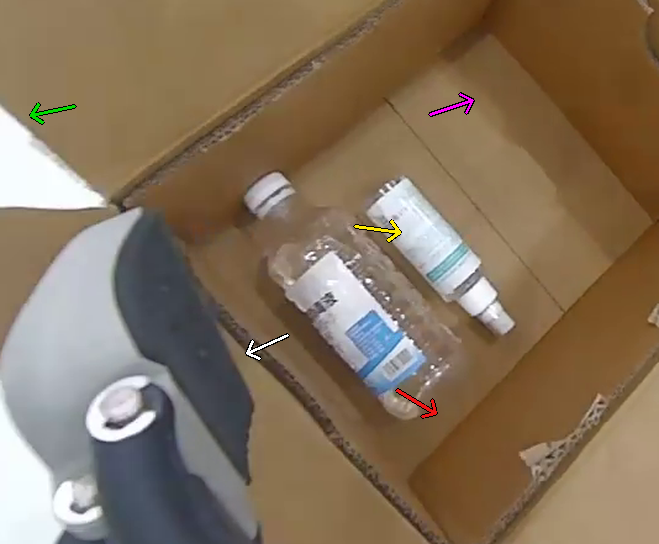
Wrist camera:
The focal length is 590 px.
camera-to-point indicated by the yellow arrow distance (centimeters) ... 41.6
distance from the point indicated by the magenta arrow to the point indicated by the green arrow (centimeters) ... 31.9
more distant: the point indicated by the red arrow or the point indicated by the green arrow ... point indicated by the red arrow
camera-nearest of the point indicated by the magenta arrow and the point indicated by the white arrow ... point indicated by the white arrow
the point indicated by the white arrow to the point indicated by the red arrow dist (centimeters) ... 20.0
